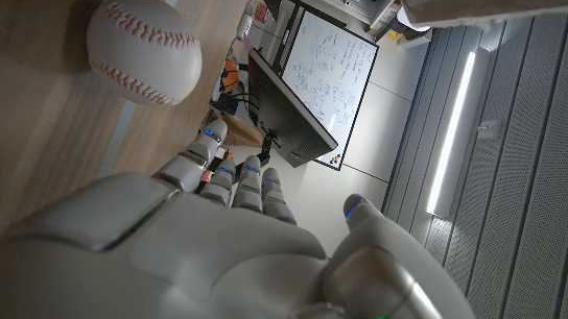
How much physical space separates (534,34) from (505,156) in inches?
29.78

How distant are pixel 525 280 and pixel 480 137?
2.765ft

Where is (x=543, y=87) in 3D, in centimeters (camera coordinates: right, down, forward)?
(148.6, -38.4, 123.5)

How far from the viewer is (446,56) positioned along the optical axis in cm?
208.4

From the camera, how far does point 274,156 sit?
2.265 meters

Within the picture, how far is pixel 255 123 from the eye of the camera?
1.071 metres

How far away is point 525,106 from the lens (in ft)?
4.263

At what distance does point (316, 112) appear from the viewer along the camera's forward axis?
6.834 ft

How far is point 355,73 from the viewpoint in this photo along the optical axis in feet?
6.929

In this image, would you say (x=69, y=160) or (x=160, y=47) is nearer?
(x=160, y=47)

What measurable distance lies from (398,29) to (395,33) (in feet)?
0.406

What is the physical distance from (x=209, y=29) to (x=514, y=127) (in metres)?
1.805

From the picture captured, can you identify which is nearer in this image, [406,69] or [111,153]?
[111,153]

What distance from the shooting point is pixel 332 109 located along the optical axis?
6.874 ft

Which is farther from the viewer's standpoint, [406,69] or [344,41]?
[406,69]

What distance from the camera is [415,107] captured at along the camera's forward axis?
2.324m

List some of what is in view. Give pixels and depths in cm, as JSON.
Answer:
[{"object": "baseball", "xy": [145, 49], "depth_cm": 14.8}]

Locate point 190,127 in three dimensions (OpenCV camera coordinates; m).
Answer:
(-0.172, -0.055, 0.438)
